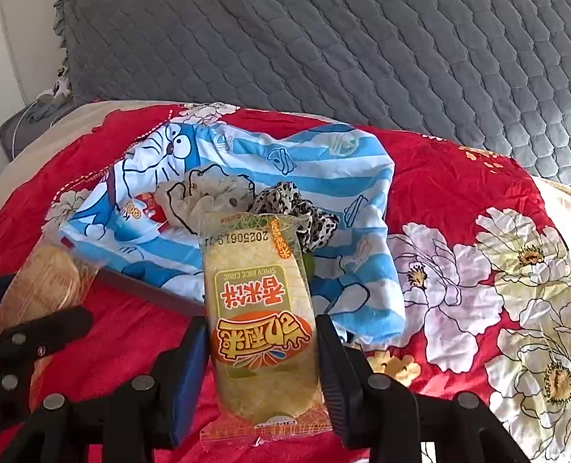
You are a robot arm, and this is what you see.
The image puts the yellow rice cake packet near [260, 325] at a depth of 10.5 centimeters.
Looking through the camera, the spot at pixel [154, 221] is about 28.2 centimeters away.
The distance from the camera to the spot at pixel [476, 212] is 31.3 centimeters.
